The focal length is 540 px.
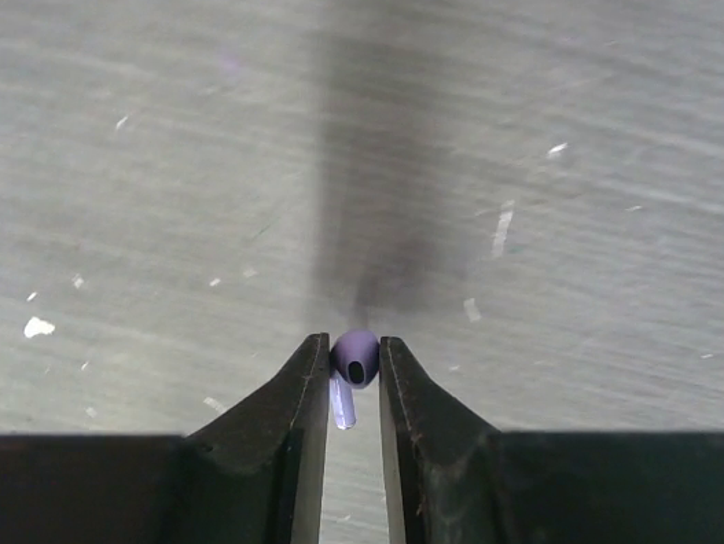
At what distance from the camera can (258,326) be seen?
0.170 meters

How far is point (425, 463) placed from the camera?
2.35 inches

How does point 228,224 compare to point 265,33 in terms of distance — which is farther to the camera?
point 228,224

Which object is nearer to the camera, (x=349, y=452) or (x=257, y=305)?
(x=257, y=305)

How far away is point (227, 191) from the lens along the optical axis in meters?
0.149

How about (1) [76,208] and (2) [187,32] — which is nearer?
(2) [187,32]

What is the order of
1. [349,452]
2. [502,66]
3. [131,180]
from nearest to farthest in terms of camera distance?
[502,66]
[131,180]
[349,452]

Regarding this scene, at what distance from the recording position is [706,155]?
5.19 inches

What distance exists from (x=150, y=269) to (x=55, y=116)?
0.160ft

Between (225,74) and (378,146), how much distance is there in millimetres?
42

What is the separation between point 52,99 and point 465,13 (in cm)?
10.7

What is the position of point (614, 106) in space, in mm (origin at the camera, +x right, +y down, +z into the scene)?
(60, -39, 129)

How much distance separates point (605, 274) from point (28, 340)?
186mm

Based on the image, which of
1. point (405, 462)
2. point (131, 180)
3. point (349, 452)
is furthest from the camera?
point (349, 452)

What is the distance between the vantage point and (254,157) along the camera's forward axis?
14.3 centimetres

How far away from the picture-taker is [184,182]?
0.149m

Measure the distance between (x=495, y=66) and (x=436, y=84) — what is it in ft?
0.047

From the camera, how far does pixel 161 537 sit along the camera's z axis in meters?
0.037

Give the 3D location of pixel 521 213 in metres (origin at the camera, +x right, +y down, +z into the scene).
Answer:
(0.042, -0.015, 0.144)

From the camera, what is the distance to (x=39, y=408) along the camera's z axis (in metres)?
0.198

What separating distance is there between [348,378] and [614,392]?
0.089 meters

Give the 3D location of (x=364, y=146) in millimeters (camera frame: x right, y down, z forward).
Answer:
(1, -32, 139)

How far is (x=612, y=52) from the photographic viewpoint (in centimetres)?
12.3
